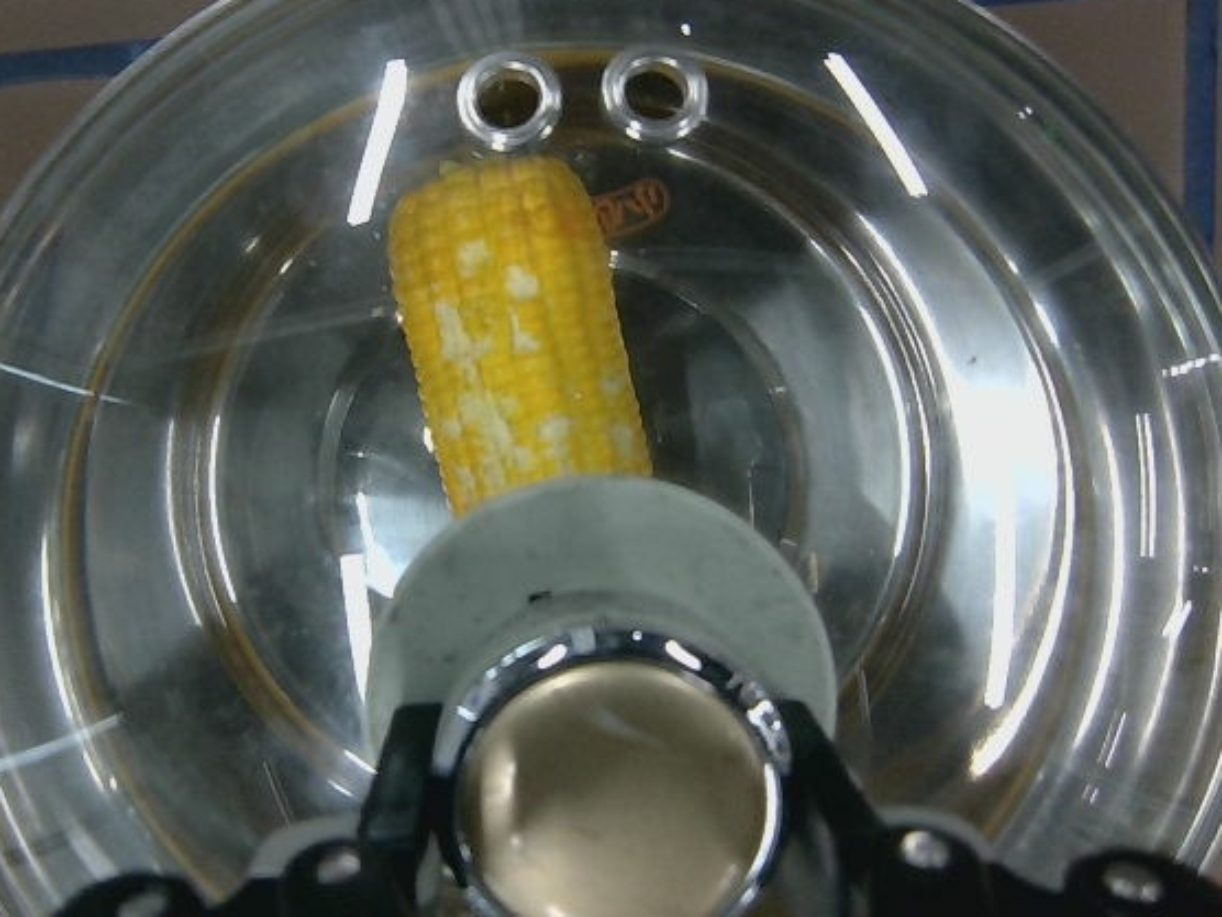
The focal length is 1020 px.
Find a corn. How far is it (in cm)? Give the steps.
Location: (497, 251)
Edges: (409, 351), (615, 306)
Size in the image = √((615 - 409)² + (351 - 306)²) = 211 px
Physical size ≈ 4.8 cm
Distance from the camera = focal length · physical size / size in the image = 1020 · 4.8 / 211 = 23.2 cm
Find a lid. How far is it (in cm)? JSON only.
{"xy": [917, 311], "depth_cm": 22.9}
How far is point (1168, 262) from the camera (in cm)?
18.1
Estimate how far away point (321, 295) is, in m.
0.242
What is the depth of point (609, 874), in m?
0.129
